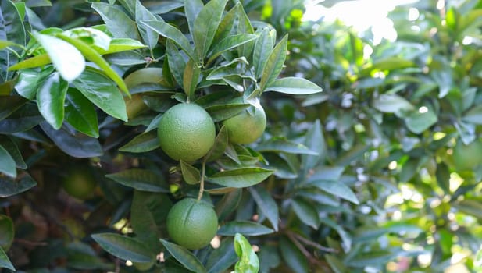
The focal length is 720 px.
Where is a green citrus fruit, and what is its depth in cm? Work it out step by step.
Position in the image: (186, 132)
Edges: (186, 103), (187, 161)
Size in the image = sqrt((187 - 186)**2 + (161 - 103)**2) = 58 px
Physical size ~ 6.8 cm
Depth = focal length * physical size / size in the image = 720 * 6.8 / 58 = 84.4 cm
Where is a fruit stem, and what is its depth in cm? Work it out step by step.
Position in the image: (201, 179)
Edges: (199, 200), (205, 157)
Size in the image = sqrt((205 - 199)**2 + (200 - 157)**2) = 43 px
Physical size ~ 5.5 cm
Depth = focal length * physical size / size in the image = 720 * 5.5 / 43 = 92.1 cm
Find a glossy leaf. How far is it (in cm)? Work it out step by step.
Position in the image: (97, 61)
Edges: (58, 34), (130, 93)
Size in the image = sqrt((130 - 58)**2 + (93 - 34)**2) = 93 px
Physical size ~ 9.2 cm
Depth = focal length * physical size / size in the image = 720 * 9.2 / 93 = 71.2 cm
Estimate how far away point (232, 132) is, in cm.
88.6
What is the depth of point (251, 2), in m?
1.077
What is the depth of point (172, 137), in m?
0.841
